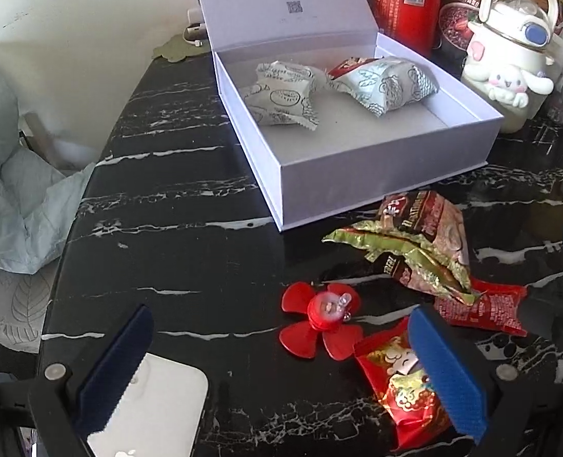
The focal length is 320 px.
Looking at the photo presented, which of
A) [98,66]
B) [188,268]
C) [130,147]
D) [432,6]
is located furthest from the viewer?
[98,66]

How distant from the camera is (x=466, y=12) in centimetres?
32.8

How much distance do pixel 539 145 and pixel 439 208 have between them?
28.2cm

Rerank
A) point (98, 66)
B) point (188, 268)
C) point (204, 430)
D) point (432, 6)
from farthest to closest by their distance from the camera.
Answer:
point (98, 66)
point (432, 6)
point (188, 268)
point (204, 430)

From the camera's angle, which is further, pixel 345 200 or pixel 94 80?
pixel 94 80

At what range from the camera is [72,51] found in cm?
50.8

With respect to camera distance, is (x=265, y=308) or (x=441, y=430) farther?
(x=265, y=308)

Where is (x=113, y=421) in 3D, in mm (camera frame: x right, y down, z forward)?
(-97, 114, 139)

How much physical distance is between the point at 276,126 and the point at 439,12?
1.168 feet

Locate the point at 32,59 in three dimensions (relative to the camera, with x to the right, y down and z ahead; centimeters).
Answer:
(-59.4, -38.9, 48.5)

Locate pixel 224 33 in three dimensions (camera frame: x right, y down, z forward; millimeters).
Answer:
(-66, -224, 309)

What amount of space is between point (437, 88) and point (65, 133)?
2.788 feet

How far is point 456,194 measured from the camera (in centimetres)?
24.5

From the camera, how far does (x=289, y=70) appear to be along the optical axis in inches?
11.36

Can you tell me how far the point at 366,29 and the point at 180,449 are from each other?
1.530 ft

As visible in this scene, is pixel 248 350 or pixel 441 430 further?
pixel 248 350

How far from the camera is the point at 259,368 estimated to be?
0.170m

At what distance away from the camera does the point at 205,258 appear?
0.712 ft

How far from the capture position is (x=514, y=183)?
0.252 m

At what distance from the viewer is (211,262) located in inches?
8.46

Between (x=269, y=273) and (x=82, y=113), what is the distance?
0.728m

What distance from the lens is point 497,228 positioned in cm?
22.2

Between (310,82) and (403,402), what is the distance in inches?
10.88
